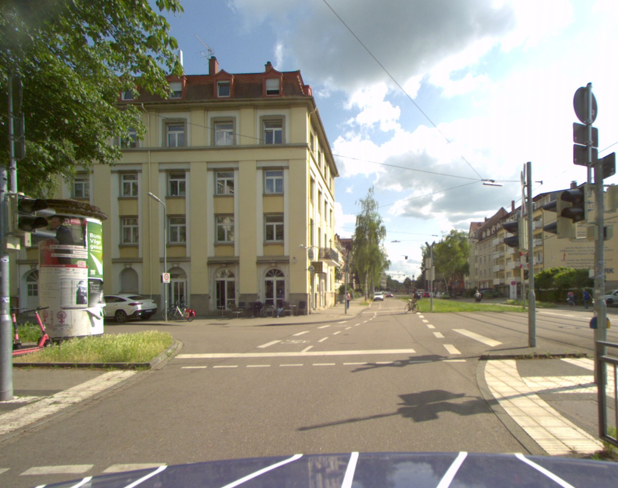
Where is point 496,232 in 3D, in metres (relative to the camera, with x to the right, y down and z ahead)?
(42.82, -2.97, 68.40)

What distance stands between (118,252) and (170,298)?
4784 millimetres

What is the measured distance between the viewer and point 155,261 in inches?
987

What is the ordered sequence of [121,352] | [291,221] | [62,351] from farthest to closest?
1. [291,221]
2. [62,351]
3. [121,352]

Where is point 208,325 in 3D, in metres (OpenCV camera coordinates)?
(-5.75, 4.82, 19.29)

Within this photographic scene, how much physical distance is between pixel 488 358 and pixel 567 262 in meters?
43.3

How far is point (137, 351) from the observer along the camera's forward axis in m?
7.88

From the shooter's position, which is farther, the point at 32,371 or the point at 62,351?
the point at 62,351

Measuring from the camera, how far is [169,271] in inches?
986

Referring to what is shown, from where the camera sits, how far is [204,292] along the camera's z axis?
24136 mm

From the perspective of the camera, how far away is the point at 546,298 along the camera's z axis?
33904mm

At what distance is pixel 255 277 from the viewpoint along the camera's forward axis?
23.6 meters

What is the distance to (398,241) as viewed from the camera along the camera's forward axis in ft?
139

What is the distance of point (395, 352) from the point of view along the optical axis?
8245 millimetres

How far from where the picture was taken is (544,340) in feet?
30.0

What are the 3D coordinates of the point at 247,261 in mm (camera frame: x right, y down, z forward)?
(-4226, 1361, 23823)

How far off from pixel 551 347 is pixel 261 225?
19.5 meters

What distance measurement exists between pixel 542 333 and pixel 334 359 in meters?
8.75

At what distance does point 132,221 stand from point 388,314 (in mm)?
20549

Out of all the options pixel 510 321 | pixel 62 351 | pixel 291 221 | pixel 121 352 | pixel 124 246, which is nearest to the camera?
pixel 121 352

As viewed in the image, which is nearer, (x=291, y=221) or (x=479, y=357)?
(x=479, y=357)

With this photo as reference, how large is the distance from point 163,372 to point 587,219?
28.0ft

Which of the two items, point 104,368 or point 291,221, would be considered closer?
point 104,368
